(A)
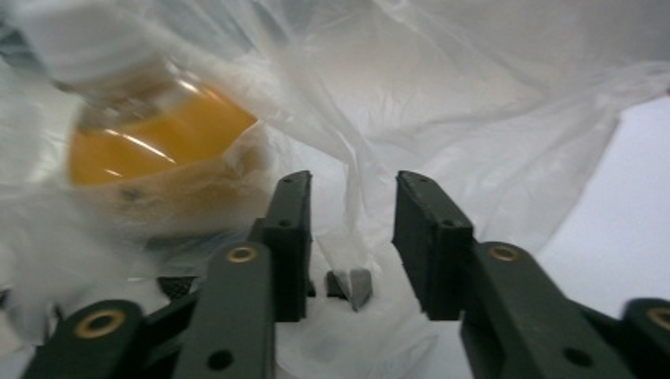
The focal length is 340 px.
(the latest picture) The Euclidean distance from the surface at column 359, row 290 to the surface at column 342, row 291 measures 10 millimetres.
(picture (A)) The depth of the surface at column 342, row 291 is 199 millimetres.
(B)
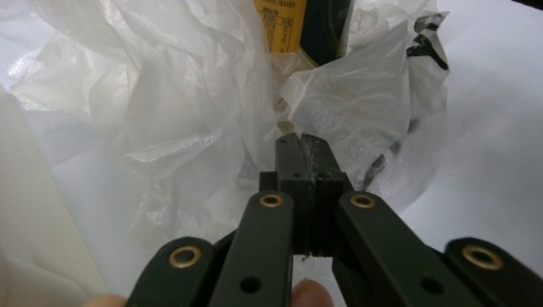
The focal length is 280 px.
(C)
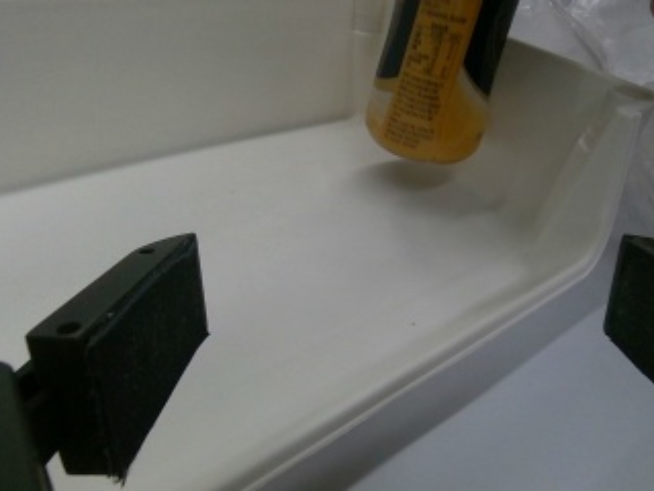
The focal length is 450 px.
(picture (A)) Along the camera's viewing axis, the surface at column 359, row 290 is 198 millimetres out.
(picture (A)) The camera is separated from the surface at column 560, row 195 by 230 millimetres.
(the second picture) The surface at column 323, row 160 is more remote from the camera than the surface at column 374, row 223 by 26 millimetres.
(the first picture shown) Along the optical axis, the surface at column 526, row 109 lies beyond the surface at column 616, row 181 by 68 millimetres.
